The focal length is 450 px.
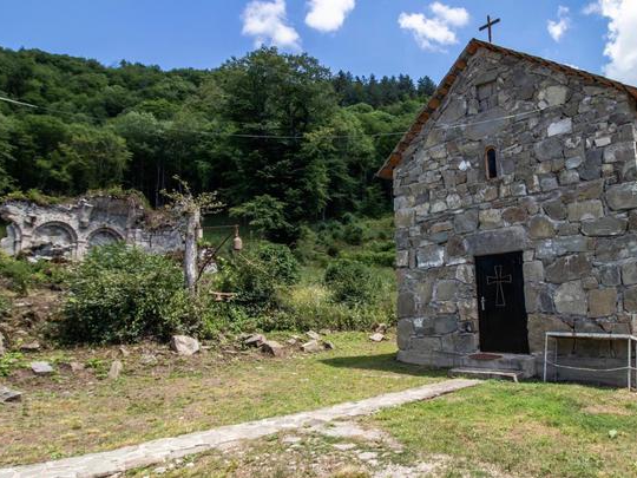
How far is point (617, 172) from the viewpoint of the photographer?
6992 millimetres

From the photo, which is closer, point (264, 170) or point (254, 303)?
point (254, 303)

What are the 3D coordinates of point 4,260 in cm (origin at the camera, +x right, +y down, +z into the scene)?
(-1349, 91, 1956)

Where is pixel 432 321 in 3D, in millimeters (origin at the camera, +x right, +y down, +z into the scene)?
(2278, 1651, 8986)

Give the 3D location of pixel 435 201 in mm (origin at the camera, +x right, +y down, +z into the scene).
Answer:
(2398, -770, 9172)

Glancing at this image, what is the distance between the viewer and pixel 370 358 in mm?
10157

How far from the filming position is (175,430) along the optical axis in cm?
496

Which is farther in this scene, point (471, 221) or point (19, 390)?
point (471, 221)

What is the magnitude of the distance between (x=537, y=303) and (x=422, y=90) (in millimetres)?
62054

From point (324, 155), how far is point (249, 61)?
9355 millimetres

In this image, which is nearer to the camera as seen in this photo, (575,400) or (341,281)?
(575,400)

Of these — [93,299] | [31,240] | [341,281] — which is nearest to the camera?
[93,299]

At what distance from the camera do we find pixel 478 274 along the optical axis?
27.7ft

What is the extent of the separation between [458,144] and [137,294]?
7719mm

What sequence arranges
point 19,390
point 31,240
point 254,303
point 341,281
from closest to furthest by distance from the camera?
point 19,390
point 254,303
point 341,281
point 31,240

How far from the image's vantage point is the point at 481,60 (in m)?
8.87

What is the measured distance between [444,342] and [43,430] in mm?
6628

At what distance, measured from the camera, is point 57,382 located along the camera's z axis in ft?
24.7

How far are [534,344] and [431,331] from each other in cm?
200

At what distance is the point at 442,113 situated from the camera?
30.6ft

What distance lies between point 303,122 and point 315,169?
472 centimetres

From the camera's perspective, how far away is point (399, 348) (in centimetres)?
952

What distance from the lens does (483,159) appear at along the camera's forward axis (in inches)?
338
